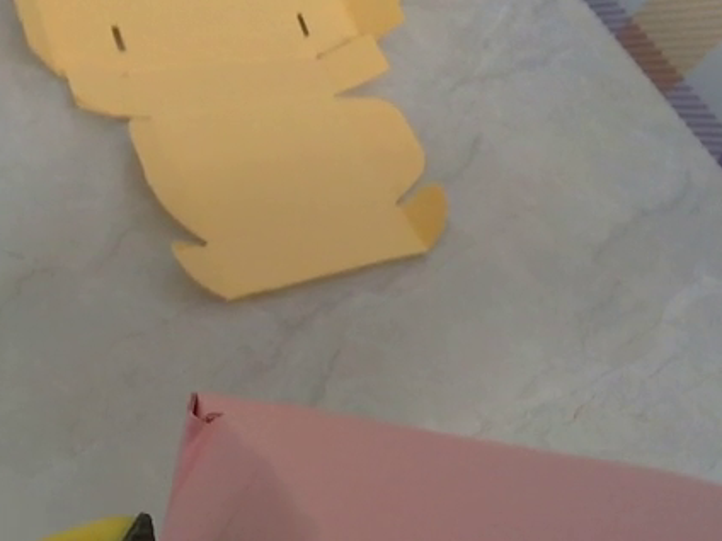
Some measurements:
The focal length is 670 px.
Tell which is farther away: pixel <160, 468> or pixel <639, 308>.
pixel <639, 308>

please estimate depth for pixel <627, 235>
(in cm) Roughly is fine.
54 cm

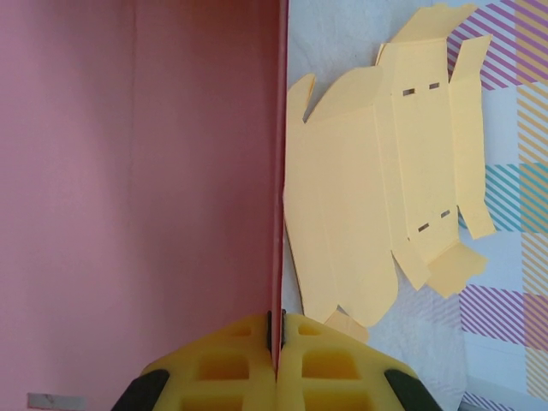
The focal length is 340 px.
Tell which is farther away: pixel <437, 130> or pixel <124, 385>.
pixel <437, 130>

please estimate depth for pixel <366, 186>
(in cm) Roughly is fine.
29 cm

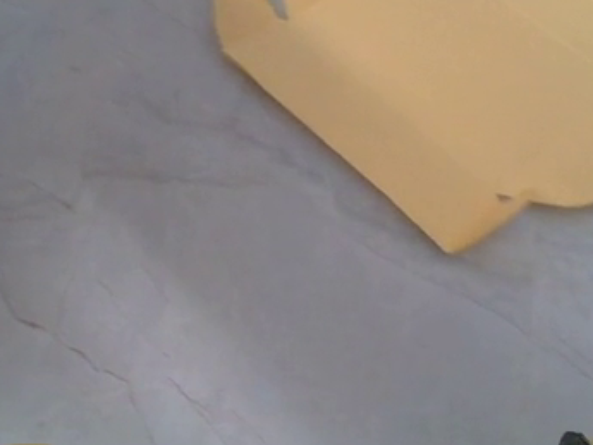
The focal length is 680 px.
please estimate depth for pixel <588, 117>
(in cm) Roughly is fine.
33 cm

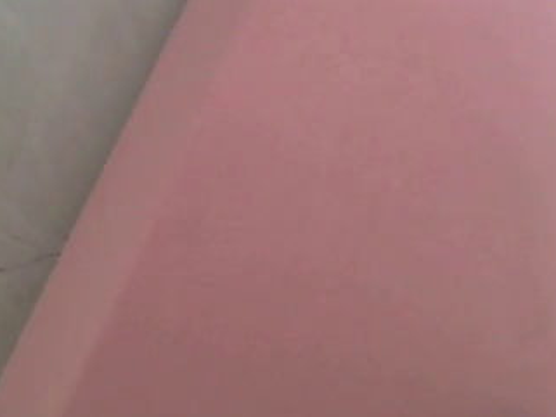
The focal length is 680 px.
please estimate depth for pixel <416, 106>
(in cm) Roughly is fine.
11 cm

